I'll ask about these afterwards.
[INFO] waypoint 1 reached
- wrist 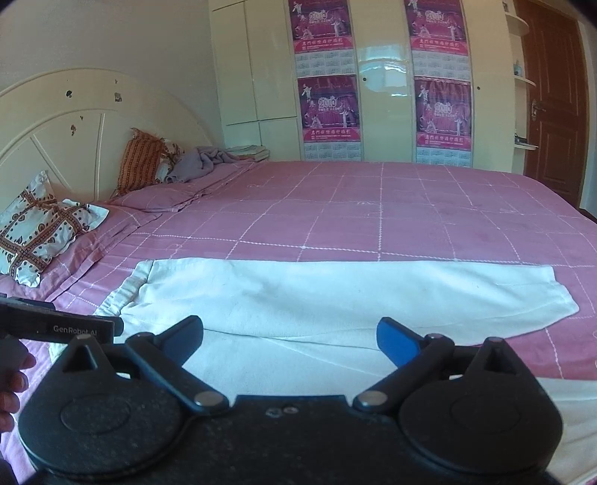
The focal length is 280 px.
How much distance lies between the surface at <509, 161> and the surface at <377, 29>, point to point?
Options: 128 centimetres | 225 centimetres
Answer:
128 centimetres
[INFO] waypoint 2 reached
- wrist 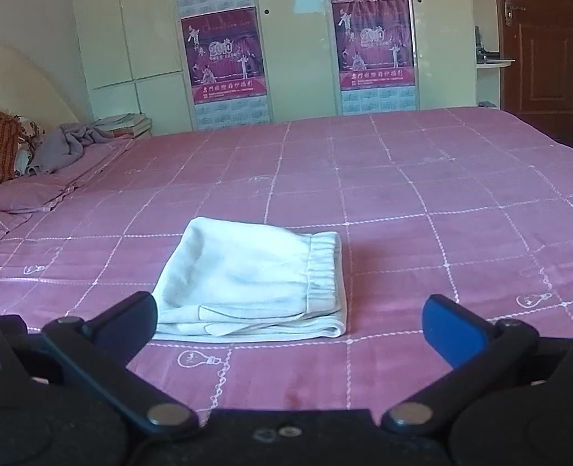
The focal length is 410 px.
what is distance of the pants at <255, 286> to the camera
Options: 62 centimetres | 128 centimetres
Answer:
62 centimetres
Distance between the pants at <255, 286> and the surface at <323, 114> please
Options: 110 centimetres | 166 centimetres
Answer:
166 centimetres
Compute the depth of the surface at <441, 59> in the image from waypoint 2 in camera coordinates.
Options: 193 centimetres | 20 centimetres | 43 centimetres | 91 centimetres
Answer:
193 centimetres
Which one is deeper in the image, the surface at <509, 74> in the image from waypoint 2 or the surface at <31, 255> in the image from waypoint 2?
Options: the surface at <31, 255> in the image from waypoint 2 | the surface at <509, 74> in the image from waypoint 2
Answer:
the surface at <509, 74> in the image from waypoint 2
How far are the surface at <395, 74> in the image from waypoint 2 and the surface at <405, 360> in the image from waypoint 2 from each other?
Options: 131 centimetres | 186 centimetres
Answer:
186 centimetres
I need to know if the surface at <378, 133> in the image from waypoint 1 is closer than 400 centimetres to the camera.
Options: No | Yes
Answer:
Yes
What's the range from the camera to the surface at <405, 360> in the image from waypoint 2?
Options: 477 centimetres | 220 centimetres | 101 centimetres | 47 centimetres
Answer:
47 centimetres
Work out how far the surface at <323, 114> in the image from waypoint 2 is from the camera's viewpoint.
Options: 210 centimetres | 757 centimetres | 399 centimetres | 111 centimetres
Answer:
210 centimetres
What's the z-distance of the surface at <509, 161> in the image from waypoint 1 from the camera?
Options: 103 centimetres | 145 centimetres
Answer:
145 centimetres
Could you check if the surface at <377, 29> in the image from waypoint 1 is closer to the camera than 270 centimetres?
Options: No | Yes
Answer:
Yes
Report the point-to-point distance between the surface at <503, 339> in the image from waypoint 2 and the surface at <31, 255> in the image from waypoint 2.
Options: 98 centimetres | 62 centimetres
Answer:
98 centimetres
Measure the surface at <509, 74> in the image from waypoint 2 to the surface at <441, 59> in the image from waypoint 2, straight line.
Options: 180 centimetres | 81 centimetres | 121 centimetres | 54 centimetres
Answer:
81 centimetres
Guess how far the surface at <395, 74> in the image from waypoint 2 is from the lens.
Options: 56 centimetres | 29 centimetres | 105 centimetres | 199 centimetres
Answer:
199 centimetres
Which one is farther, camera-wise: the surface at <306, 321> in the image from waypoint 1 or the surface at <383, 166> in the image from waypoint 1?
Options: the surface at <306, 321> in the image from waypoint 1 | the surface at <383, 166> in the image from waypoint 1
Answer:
the surface at <383, 166> in the image from waypoint 1
